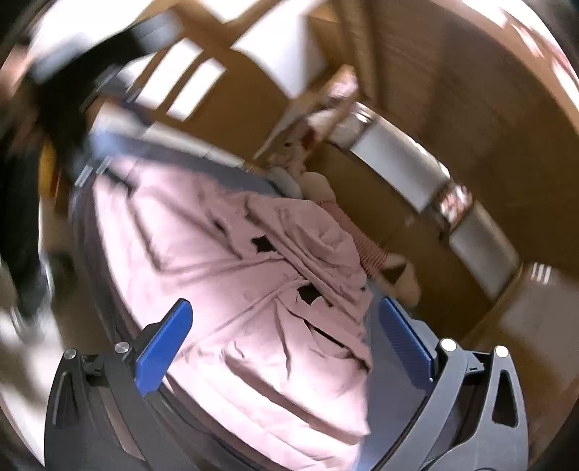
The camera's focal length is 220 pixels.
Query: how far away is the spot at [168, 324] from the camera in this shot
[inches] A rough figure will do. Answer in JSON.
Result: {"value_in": 3}
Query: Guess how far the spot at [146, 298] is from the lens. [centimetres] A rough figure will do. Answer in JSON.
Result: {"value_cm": 21}
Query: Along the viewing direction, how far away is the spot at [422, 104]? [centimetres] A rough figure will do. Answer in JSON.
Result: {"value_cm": 93}
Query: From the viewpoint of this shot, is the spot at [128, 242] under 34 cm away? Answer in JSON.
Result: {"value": true}
